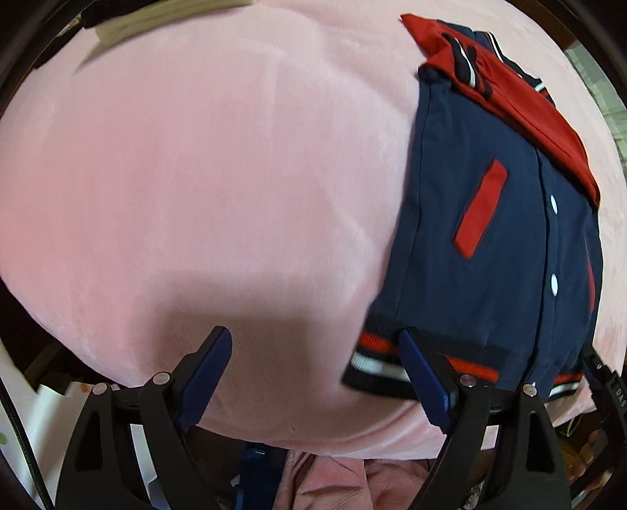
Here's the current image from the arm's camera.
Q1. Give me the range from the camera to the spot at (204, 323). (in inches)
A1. 4.0

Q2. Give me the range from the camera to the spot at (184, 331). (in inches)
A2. 4.0

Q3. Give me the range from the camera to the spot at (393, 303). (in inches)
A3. 4.2

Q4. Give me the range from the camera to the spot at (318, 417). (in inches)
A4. 4.2

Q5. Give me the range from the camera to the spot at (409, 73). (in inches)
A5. 4.6

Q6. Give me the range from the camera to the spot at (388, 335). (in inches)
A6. 4.1

